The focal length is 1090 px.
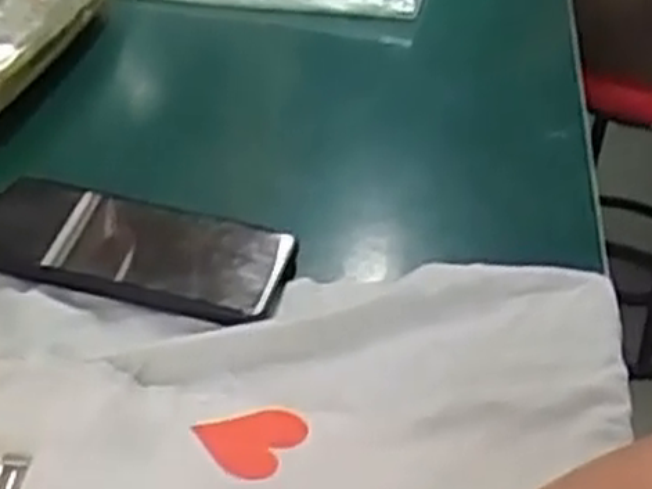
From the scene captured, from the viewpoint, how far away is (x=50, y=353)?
1.551 ft

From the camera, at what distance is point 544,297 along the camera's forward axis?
1.800 ft

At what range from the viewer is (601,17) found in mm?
1337

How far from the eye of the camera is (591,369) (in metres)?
0.50

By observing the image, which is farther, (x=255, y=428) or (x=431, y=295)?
(x=431, y=295)

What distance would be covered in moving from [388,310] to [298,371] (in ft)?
0.19

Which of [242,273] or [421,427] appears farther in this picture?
[242,273]

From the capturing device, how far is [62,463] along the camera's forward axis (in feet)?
1.42

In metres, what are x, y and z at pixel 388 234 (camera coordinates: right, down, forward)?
(0.033, -0.005, 0.586)

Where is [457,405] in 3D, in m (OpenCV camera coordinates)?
(0.058, 0.070, 0.478)

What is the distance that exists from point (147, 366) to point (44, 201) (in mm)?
148

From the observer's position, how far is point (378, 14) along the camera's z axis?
2.870ft

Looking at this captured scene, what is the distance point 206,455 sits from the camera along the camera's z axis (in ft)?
1.47

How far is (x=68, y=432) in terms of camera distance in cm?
44.6

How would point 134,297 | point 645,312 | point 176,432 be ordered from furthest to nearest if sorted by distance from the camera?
point 645,312 > point 134,297 > point 176,432

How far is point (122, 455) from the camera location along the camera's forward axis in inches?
17.37

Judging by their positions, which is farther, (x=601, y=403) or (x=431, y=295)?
(x=431, y=295)

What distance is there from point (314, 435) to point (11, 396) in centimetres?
13.0

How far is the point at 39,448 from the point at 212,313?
11.5 centimetres

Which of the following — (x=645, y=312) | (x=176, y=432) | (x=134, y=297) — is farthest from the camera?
(x=645, y=312)

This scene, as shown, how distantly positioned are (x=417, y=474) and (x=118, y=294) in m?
0.18

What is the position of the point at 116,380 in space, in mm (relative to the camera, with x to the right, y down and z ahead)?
(-90, 59, 467)

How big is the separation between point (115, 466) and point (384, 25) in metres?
0.52
